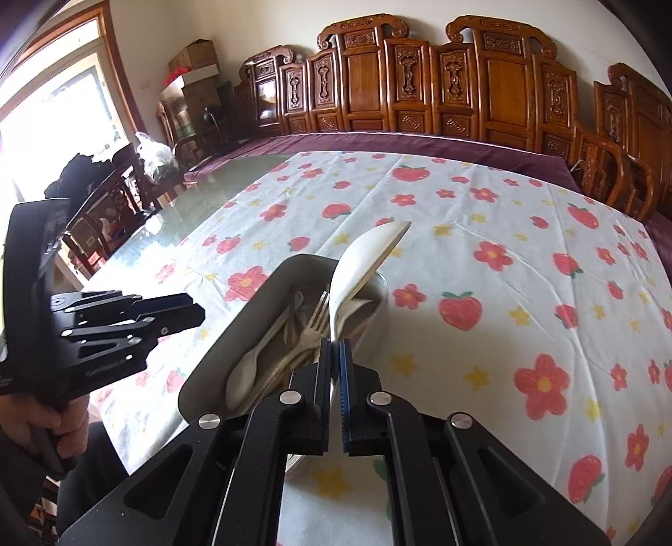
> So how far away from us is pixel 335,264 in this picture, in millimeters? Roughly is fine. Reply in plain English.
Somewhere near 266 mm.
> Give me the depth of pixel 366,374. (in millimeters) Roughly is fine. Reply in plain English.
Looks like 96 mm.
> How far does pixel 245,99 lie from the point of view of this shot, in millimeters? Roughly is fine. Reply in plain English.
1432 mm.
